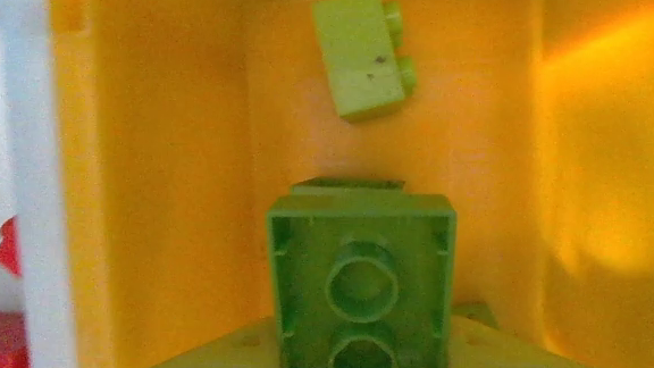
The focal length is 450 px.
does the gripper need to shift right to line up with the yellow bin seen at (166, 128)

No

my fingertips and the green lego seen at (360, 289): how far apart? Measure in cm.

2.4 cm

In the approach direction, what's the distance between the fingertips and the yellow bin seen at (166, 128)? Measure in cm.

2.7 cm

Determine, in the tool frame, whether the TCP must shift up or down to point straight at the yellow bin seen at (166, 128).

Up

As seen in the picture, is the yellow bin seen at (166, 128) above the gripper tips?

Yes

